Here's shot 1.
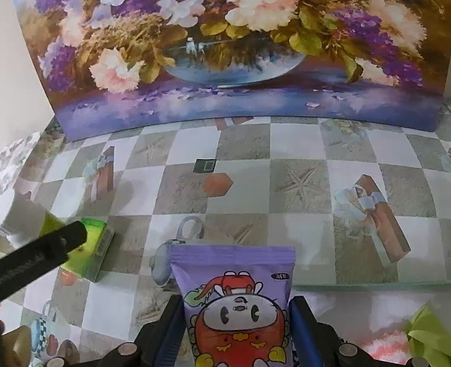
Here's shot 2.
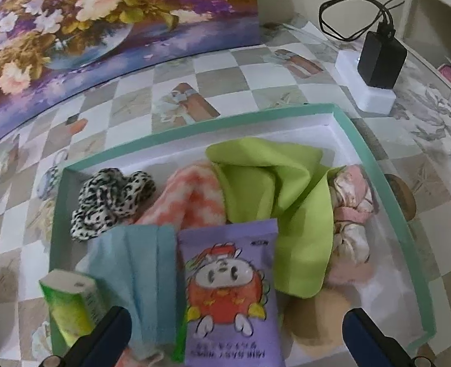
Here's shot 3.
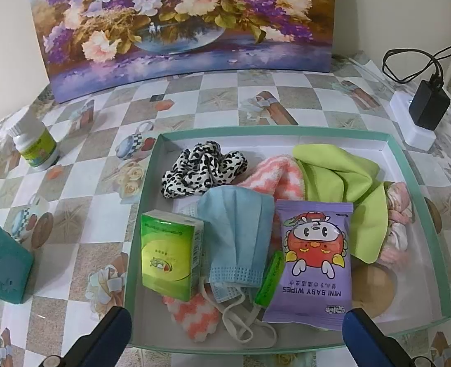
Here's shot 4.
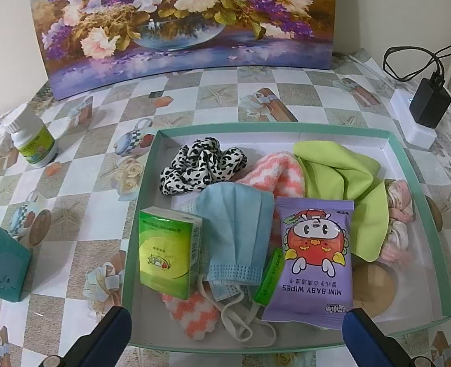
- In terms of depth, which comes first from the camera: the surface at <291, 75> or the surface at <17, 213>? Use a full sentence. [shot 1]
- Of the surface at <17, 213> and the surface at <291, 75>, the one nearer the lens is the surface at <17, 213>.
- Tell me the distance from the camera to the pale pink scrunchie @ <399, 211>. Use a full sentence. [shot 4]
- Seen from the camera, the pale pink scrunchie @ <399, 211> lies at a depth of 20.6 cm.
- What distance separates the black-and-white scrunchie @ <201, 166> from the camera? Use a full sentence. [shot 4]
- The distance from the camera to the black-and-white scrunchie @ <201, 166> is 23.9 cm.
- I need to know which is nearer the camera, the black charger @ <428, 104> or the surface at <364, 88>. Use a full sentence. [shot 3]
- Looking at the black charger @ <428, 104> and the surface at <364, 88>, the camera sits closer to the black charger @ <428, 104>.
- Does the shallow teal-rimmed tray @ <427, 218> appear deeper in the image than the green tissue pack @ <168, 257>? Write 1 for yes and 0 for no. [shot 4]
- 1
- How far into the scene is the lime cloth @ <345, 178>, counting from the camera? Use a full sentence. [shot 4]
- As far as I can tell, the lime cloth @ <345, 178> is 24.2 cm from the camera.
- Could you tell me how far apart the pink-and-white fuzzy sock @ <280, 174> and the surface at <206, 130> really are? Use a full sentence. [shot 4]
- The surface at <206, 130> lies at a distance from the pink-and-white fuzzy sock @ <280, 174> of about 10.7 cm.
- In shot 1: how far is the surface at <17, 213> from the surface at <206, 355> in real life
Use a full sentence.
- The distance from the surface at <206, 355> to the surface at <17, 213> is 23.4 cm.
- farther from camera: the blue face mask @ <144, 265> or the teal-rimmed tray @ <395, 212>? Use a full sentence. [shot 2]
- Seen from the camera, of the blue face mask @ <144, 265> and the teal-rimmed tray @ <395, 212> the further one is the teal-rimmed tray.
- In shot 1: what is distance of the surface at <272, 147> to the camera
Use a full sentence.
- From the lens, the surface at <272, 147> is about 28.8 cm away.
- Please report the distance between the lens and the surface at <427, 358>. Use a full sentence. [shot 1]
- In camera coordinates, the surface at <427, 358> has a depth of 11.6 cm.
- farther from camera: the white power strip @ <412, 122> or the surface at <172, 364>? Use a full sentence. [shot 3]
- When the white power strip @ <412, 122> and the surface at <172, 364> are compared by camera distance, the farther is the white power strip @ <412, 122>.
